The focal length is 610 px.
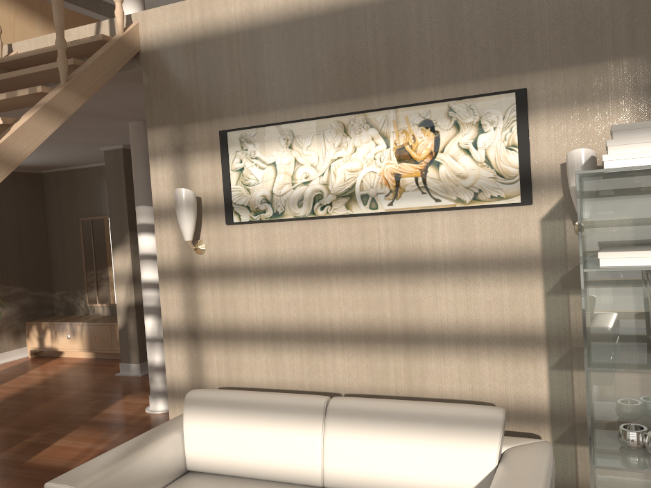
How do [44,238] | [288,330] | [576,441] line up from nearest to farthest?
[576,441] → [288,330] → [44,238]

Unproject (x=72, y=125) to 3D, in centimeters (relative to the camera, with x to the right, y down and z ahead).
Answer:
(-206, -97, 502)

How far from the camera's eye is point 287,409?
8.70ft

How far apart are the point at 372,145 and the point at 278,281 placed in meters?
0.84

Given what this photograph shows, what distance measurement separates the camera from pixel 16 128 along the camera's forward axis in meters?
2.65

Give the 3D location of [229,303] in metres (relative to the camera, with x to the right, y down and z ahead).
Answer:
(-0.51, 0.31, 3.26)

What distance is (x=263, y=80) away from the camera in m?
3.10

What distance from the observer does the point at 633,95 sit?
95.6 inches

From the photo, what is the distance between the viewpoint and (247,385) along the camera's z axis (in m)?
3.25

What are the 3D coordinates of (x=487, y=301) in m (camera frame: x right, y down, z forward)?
(0.71, 0.26, 2.71)

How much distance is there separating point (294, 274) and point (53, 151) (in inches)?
176

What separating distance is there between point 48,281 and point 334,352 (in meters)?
6.48

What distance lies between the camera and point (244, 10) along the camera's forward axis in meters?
3.11

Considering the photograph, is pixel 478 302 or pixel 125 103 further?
pixel 125 103

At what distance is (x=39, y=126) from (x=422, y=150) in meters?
1.72

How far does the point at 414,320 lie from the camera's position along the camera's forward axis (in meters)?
2.85

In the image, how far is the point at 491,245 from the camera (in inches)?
106

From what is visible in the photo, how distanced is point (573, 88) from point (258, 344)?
192 centimetres

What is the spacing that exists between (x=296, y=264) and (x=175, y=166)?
890 millimetres

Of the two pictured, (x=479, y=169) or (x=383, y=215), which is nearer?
(x=479, y=169)

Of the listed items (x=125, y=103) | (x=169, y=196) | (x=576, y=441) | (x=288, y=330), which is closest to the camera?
(x=576, y=441)

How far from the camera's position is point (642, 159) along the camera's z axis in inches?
75.7

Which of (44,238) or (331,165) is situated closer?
(331,165)
